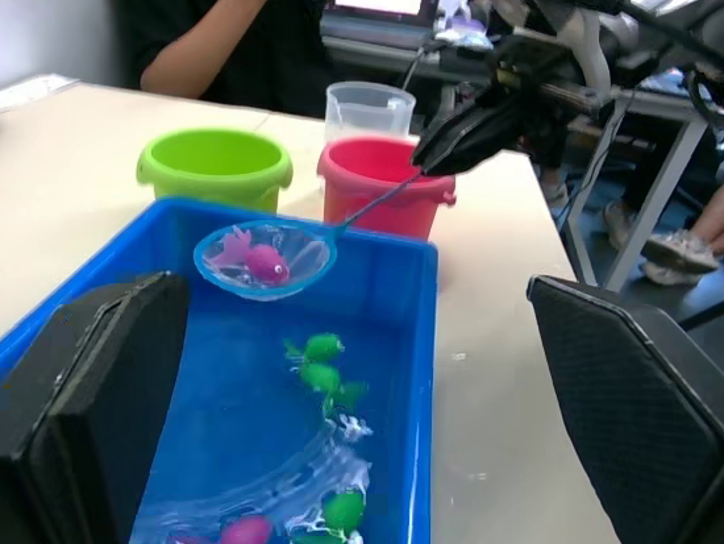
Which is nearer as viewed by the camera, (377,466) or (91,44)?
(377,466)

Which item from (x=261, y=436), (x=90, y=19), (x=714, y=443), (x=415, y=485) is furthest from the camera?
(x=90, y=19)

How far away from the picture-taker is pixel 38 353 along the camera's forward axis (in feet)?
0.198

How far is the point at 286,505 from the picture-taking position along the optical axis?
23.9cm

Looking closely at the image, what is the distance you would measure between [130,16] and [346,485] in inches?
34.36

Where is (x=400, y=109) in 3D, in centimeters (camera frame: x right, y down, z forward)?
(4.4, -18.7, 59.8)

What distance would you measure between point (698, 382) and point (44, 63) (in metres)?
0.926

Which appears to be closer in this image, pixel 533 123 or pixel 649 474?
pixel 649 474

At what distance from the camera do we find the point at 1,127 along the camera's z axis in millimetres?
629

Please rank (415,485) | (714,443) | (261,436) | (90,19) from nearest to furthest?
(714,443) → (415,485) → (261,436) → (90,19)

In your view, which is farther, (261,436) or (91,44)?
(91,44)

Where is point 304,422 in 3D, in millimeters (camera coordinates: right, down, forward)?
(-31, 81, 281)

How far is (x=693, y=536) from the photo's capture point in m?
0.061

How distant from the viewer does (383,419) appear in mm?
290

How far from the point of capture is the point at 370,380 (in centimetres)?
31.4

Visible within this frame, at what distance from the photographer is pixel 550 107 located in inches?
11.74

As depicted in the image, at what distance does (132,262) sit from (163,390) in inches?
9.59

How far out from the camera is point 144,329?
0.071m

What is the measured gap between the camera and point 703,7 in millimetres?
298

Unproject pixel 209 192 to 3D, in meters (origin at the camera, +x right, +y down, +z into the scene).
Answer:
(-0.109, -0.056, 0.367)

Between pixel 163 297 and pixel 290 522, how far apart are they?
186 mm

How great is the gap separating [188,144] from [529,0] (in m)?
0.295

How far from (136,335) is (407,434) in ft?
0.544
